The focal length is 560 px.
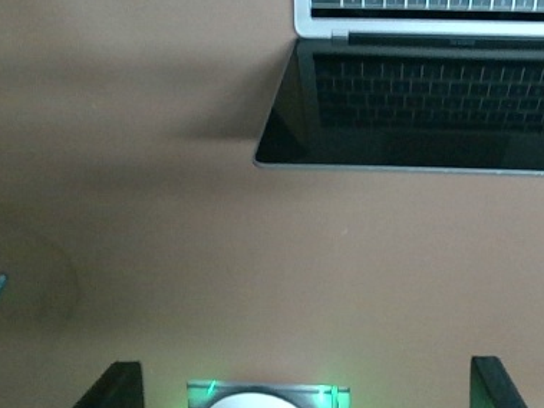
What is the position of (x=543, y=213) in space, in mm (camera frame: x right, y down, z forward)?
(273, 10, 532)

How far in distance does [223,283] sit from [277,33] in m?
0.280

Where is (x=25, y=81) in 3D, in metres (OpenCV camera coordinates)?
(-0.239, -0.121, 0.568)

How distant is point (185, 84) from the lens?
1.774 feet

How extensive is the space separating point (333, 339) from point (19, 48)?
0.443 m

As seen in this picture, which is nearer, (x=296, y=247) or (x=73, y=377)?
(x=296, y=247)

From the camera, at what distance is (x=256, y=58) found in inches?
20.41

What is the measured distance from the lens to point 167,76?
1.775ft

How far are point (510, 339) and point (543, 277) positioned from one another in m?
0.085

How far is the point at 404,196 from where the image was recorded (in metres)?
0.551

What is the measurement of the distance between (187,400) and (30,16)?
0.467 m

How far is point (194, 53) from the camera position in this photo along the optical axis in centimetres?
52.6

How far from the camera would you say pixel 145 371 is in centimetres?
70.6

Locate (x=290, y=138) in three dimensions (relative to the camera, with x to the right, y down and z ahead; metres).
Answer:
(0.013, -0.043, 0.365)

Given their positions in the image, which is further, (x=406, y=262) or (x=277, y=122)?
(x=406, y=262)

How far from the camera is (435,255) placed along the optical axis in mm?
573

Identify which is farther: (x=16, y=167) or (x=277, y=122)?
(x=16, y=167)

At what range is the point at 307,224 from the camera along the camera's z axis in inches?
22.96

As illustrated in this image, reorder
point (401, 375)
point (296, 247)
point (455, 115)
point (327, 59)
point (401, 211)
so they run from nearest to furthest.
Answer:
point (455, 115) → point (327, 59) → point (401, 211) → point (296, 247) → point (401, 375)

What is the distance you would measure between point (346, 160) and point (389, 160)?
2.7 cm

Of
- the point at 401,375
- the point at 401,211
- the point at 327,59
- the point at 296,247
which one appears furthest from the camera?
the point at 401,375

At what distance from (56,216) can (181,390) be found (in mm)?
257

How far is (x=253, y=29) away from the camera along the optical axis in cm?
50.7
